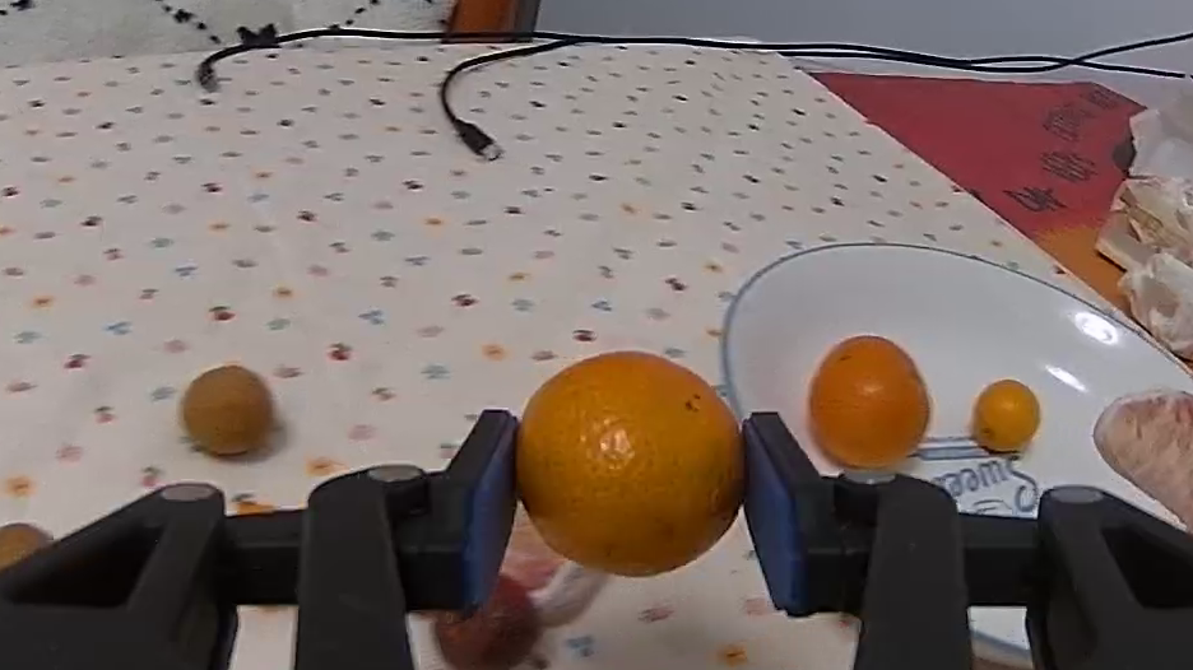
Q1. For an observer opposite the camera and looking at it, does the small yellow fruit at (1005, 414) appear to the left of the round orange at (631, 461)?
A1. yes

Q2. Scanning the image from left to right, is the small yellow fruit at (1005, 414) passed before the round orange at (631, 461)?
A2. no

